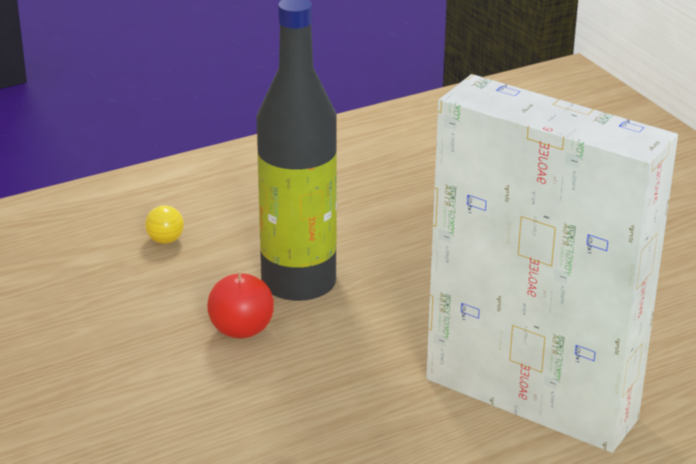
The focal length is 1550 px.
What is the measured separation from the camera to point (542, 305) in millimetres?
1313

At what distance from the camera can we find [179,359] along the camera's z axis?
57.22 inches

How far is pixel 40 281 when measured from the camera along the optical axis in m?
1.56

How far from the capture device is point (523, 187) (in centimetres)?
126.7

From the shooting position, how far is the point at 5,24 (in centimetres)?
328.8

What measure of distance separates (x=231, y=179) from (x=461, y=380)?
444 mm

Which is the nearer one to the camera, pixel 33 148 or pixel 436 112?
pixel 436 112

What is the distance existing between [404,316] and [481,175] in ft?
0.88

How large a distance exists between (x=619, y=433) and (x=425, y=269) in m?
0.32

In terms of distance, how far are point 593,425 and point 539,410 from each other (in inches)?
2.06

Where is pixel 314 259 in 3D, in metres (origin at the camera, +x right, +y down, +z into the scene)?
(-0.033, 0.026, 1.513)

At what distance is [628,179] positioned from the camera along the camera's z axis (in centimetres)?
120.6

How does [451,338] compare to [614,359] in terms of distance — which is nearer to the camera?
[614,359]

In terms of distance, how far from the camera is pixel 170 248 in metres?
1.61

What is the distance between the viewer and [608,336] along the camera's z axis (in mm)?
1289

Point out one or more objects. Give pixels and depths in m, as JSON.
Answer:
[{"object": "box", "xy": [546, 257], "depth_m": 1.287}]

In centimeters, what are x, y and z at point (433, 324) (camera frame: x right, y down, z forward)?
(7.6, 8.3, 139.4)

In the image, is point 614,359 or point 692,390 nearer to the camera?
point 614,359
